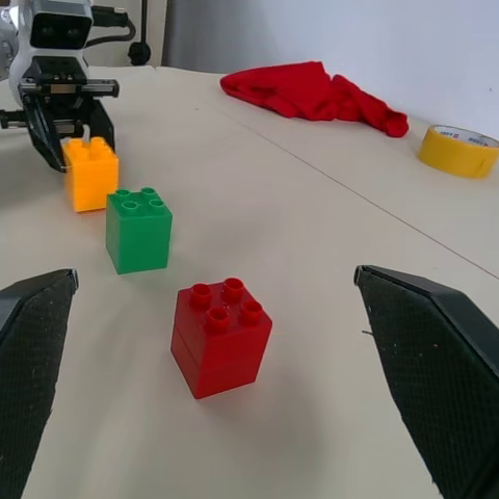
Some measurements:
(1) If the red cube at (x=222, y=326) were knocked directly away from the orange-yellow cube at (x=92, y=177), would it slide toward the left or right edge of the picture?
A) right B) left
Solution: A) right
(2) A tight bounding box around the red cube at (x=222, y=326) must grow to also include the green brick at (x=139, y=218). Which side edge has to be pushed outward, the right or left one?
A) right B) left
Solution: B) left
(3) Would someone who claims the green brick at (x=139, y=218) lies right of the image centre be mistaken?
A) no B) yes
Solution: B) yes
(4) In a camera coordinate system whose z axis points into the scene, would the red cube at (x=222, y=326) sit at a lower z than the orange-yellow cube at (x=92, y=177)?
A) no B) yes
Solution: B) yes
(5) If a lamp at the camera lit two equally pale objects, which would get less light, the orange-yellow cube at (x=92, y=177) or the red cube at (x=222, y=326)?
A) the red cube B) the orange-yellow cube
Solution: B) the orange-yellow cube
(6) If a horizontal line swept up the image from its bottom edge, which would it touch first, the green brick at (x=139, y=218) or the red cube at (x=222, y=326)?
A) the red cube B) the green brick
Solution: A) the red cube
